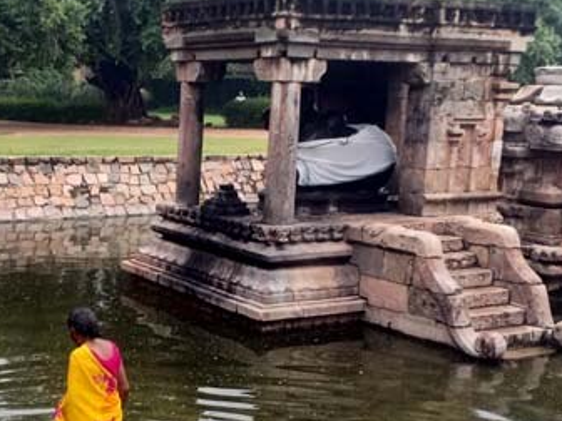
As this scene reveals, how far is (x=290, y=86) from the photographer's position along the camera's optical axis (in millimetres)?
12041

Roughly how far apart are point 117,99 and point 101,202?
13.4 metres

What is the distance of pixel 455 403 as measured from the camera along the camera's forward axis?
9261 millimetres

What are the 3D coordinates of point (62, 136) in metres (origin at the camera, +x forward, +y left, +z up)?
(27.56, 6.24, 2.15)

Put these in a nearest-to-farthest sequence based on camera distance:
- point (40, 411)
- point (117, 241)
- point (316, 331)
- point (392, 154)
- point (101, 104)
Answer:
point (40, 411), point (316, 331), point (392, 154), point (117, 241), point (101, 104)

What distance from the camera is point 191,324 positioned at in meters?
11.8

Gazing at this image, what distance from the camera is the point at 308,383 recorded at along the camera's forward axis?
31.4 ft

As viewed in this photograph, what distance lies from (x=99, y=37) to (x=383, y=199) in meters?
19.9

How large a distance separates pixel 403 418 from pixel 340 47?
523 cm

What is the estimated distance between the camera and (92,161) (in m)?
21.6

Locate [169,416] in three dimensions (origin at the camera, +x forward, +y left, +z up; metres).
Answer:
(8.31, 0.96, -1.80)

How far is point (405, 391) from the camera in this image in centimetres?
952

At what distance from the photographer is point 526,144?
15.2 meters

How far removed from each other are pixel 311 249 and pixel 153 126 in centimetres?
2190

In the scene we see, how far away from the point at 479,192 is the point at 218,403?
21.0 feet

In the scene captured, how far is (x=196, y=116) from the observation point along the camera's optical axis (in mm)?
14237

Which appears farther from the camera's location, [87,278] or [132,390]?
[87,278]

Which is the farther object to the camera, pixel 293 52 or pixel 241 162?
pixel 241 162

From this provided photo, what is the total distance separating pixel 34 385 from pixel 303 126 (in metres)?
7.16

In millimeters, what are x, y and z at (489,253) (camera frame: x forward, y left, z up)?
(12216, -2502, -534)

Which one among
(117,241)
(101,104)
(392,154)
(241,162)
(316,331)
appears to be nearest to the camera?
(316,331)

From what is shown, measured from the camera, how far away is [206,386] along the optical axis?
30.4 feet

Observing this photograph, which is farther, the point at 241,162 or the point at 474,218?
the point at 241,162
